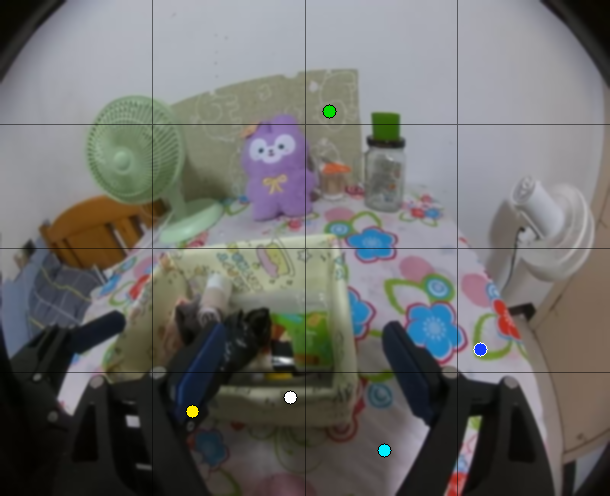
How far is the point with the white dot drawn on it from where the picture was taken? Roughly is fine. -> approximately 11 cm
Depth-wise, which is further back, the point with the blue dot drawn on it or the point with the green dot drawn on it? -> the point with the green dot drawn on it
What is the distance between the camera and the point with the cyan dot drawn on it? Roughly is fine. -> approximately 15 cm
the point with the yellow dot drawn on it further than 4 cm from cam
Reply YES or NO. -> YES
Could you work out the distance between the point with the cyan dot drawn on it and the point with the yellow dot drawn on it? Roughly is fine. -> approximately 17 cm
